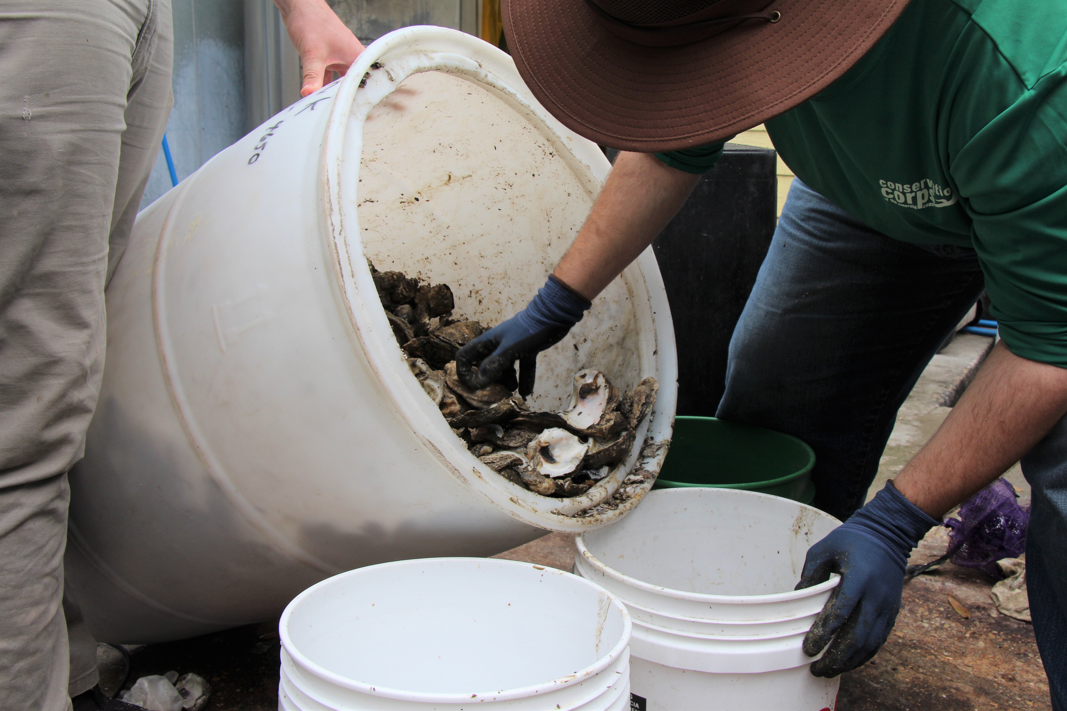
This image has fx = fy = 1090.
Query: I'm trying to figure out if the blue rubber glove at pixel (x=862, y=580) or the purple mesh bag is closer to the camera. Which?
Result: The blue rubber glove is in front.
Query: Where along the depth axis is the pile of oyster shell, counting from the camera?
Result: Depth: 1.42 m.
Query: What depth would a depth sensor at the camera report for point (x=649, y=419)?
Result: Estimated at 1.49 m.
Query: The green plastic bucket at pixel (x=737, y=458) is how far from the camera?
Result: 1.79 m, roughly.
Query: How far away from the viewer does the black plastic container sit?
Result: The black plastic container sits about 2.01 m away.
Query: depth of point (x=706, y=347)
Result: Roughly 2.05 m.
